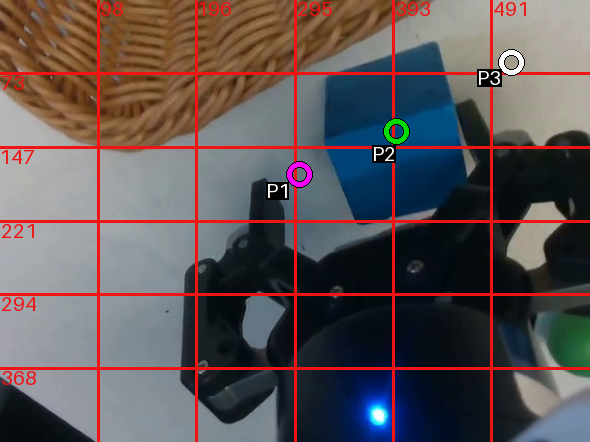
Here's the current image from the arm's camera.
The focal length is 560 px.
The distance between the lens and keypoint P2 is 21.1 centimetres.
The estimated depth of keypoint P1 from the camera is 29.2 centimetres.
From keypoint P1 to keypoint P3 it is 11.2 centimetres.
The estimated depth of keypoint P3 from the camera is 24.3 centimetres.
